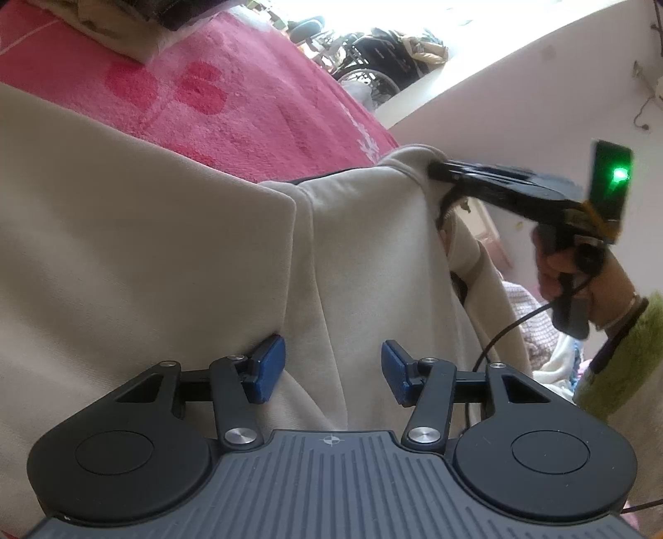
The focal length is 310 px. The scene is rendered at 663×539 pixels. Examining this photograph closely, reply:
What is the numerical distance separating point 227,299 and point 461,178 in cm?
21.7

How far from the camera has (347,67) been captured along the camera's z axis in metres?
1.60

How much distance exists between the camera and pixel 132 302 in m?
0.10

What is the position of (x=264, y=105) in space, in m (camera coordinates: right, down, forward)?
(-0.067, -0.157, 0.258)

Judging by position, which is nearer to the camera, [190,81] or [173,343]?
[173,343]

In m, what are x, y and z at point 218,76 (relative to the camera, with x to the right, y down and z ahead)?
(-0.104, -0.173, 0.219)

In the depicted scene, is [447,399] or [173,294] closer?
[447,399]

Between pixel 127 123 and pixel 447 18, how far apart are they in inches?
107.63

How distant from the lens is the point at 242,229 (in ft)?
0.41

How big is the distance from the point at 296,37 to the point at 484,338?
2069 mm

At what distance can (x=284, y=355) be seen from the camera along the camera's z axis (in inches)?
5.30

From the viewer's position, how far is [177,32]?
6.39 inches

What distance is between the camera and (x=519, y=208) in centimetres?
20.0

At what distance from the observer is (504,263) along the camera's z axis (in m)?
1.41

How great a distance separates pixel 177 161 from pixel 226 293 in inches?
2.31

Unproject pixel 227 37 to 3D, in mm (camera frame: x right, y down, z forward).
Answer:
(-123, -267, 260)

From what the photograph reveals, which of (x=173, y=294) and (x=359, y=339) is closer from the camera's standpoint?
(x=173, y=294)

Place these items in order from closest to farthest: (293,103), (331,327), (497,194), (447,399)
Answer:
1. (447,399)
2. (331,327)
3. (497,194)
4. (293,103)

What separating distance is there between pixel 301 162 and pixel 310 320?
0.546 ft

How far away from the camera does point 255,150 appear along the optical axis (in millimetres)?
218

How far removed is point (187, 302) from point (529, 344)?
0.75 m

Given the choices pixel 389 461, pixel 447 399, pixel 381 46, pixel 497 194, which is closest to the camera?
pixel 389 461

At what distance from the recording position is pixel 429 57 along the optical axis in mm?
1405
